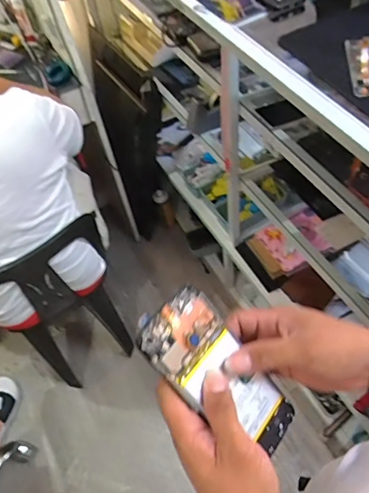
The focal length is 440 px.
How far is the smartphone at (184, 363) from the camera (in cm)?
37.4
